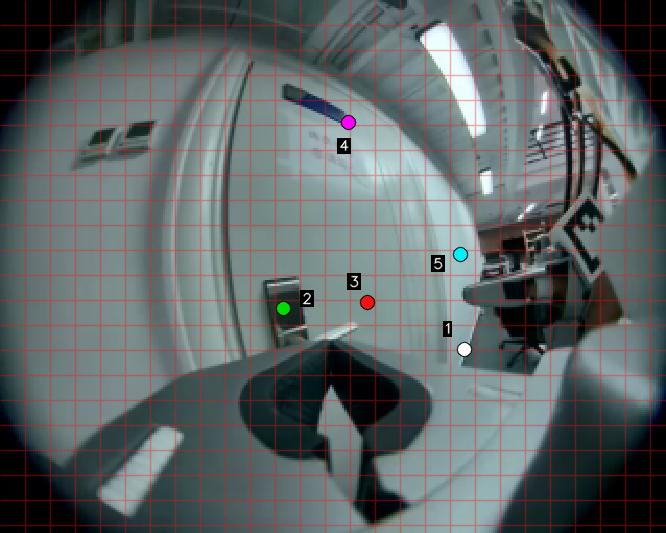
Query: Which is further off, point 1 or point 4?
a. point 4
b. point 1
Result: b.
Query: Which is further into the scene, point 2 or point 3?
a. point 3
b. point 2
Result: a.
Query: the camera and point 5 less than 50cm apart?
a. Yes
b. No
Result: b.
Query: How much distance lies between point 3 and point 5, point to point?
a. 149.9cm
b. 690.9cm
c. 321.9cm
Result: a.
